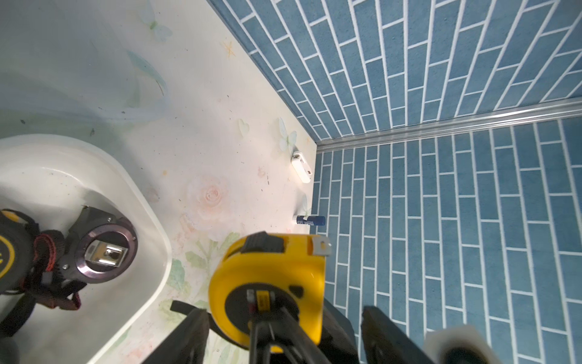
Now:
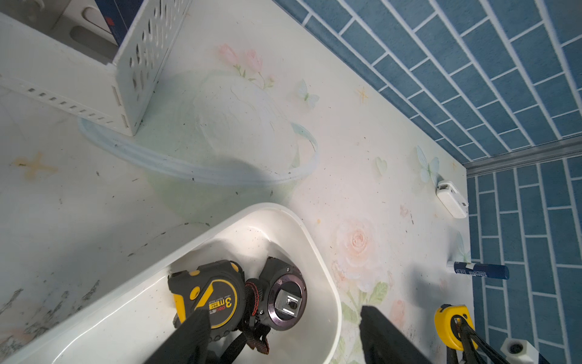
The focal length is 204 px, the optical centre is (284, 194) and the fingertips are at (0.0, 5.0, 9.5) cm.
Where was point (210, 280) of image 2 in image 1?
out of view
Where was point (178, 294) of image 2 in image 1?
out of view
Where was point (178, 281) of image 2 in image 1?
out of view
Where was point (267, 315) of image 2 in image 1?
[75, 268]
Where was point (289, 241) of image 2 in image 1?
[112, 189]
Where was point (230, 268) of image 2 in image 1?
[2, 218]
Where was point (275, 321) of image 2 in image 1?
[88, 274]
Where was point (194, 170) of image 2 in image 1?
out of view
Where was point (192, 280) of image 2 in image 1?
out of view
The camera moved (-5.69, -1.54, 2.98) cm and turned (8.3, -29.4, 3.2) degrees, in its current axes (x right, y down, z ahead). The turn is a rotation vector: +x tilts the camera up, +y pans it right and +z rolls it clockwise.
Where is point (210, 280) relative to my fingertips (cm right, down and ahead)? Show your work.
Match in image 1: out of view, so can't triangulate
Estimated depth ≈ 18.7 cm
Right of the camera ≈ -6.8 cm
Down from the camera ≈ 7.3 cm
Offset = (right, down, depth) − fingertips = (-6.8, 7.3, 18.7) − (0.0, 5.0, 9.5) = (-6.8, 2.3, 9.2) cm
Between the fingers? no
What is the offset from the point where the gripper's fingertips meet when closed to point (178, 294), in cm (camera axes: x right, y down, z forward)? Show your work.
Match in image 1: out of view, so can't triangulate
Estimated depth ≈ 17.7 cm
Right of the camera ≈ -9.2 cm
Down from the camera ≈ 8.0 cm
Offset = (right, down, depth) − fingertips = (-9.2, 8.0, 17.7) − (0.0, 5.0, 9.5) = (-9.2, 3.0, 8.2) cm
Between the fingers? no
